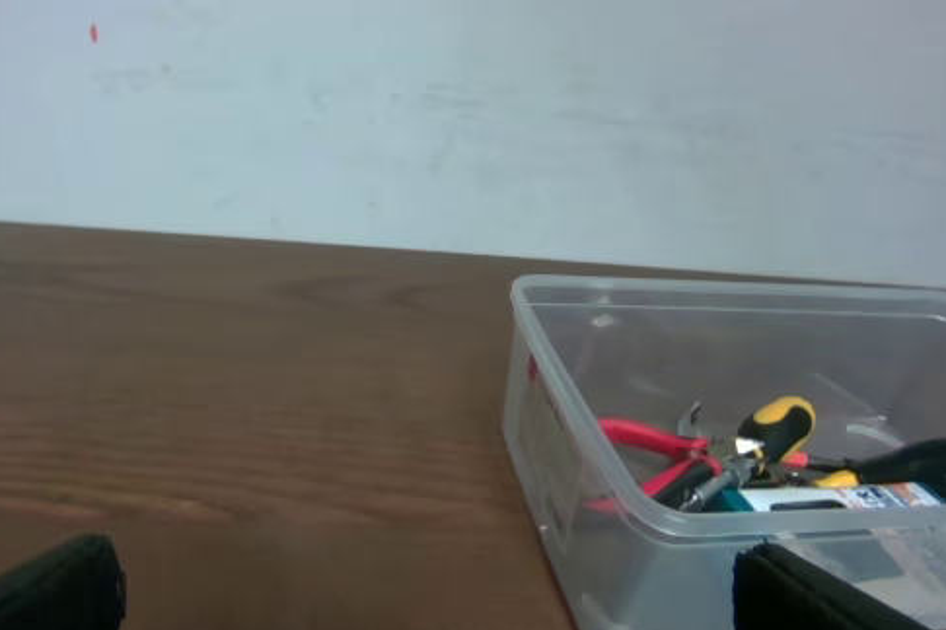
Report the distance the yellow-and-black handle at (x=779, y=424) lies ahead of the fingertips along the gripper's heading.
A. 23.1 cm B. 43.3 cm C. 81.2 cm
A
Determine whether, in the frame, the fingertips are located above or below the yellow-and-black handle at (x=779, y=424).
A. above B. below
B
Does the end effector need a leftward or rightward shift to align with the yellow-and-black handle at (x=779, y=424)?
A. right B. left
A
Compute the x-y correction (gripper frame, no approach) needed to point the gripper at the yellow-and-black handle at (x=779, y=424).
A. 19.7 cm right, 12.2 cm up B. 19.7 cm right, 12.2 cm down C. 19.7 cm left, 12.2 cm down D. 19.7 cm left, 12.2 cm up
B
